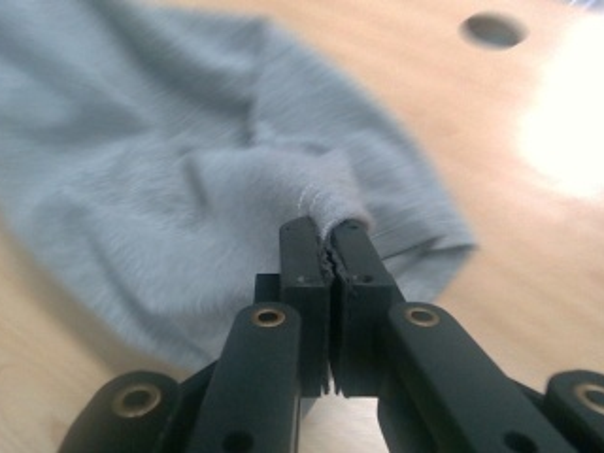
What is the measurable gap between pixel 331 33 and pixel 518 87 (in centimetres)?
15.4

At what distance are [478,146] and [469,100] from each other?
0.05m

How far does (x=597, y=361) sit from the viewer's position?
20.7 centimetres

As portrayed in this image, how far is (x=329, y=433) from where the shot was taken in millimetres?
185

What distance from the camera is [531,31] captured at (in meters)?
0.36

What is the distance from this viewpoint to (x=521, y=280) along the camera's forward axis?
22.9cm

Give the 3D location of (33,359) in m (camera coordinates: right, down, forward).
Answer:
(-0.133, 0.066, 0.196)

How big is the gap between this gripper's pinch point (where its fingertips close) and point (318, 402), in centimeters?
11.0

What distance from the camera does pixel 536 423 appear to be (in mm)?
50

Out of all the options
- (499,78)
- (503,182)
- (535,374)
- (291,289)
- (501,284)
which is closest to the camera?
(291,289)

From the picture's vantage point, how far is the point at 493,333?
213 millimetres

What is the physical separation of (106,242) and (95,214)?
0.060ft

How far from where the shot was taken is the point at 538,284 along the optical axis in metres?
0.23

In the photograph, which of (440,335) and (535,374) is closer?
(440,335)

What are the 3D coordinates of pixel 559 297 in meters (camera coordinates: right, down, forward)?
(0.137, 0.038, 0.225)

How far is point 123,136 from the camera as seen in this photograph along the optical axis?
23.6 centimetres

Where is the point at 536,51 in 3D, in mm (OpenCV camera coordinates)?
(191, -143, 342)

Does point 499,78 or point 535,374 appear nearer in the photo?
point 535,374

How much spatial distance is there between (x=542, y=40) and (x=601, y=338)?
0.846ft

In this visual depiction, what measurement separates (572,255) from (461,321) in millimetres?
82

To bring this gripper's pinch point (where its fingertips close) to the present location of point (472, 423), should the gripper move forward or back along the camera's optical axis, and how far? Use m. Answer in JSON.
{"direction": "back", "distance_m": 0.062}

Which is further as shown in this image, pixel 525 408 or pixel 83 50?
pixel 83 50

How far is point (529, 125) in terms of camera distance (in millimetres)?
295

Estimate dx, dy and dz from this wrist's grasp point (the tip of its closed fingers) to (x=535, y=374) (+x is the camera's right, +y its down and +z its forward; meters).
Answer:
(0.109, 0.065, 0.090)

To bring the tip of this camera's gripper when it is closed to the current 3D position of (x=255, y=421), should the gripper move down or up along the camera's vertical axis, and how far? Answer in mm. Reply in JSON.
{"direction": "down", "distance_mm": 18}

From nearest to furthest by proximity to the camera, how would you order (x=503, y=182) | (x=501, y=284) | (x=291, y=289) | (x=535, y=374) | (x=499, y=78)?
1. (x=291, y=289)
2. (x=535, y=374)
3. (x=501, y=284)
4. (x=503, y=182)
5. (x=499, y=78)

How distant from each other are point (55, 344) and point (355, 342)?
18.3 centimetres
